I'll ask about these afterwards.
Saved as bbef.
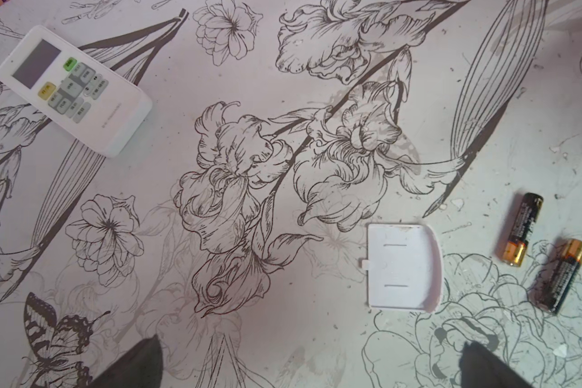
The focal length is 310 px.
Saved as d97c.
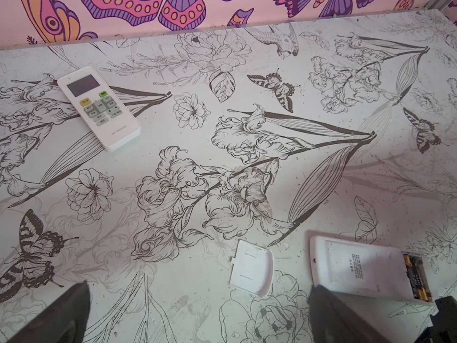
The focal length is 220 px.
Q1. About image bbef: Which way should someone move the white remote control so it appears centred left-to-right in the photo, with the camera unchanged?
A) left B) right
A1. B) right

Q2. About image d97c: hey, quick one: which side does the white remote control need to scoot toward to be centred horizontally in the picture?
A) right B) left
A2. A) right

